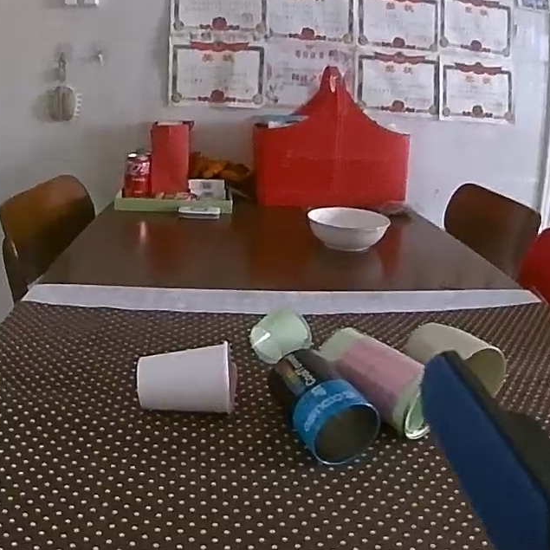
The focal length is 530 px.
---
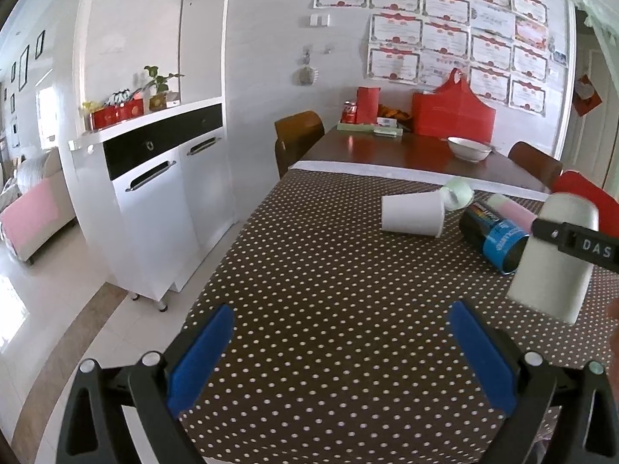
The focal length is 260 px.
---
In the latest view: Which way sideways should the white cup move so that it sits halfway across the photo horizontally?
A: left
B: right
A
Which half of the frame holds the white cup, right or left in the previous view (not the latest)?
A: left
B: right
A
